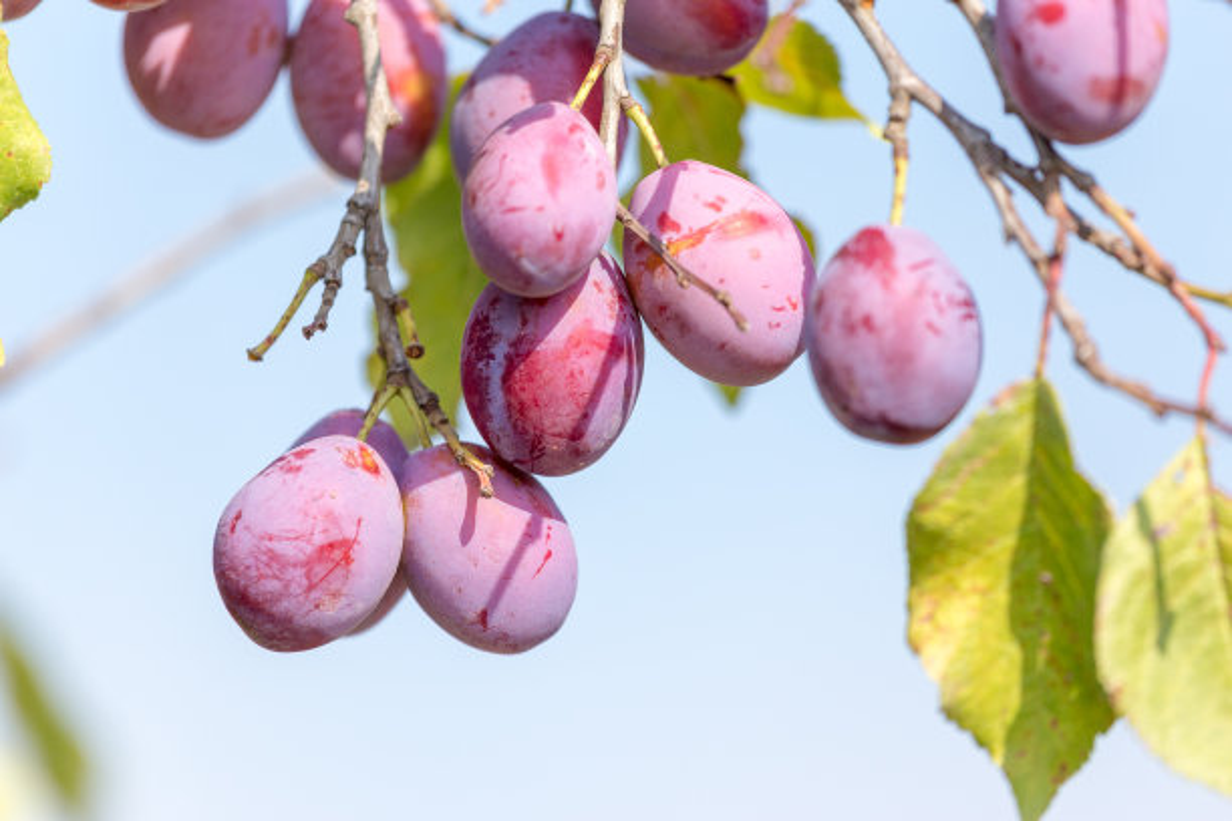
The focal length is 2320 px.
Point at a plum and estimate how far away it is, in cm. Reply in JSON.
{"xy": [727, 264], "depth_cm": 43.4}
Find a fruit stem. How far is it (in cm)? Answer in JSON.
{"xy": [677, 266], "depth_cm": 42.1}
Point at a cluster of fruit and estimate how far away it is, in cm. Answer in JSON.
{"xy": [379, 528], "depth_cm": 43.9}
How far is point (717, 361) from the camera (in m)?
0.44
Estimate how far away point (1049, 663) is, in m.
0.42
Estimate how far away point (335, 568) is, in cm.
43.2
